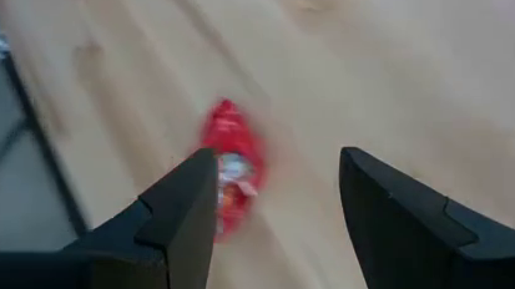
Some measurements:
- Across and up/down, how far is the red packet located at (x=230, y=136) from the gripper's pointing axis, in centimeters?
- Left by 2.4 cm, then down by 5.3 cm
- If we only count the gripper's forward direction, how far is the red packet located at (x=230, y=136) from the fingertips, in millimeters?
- 130 mm
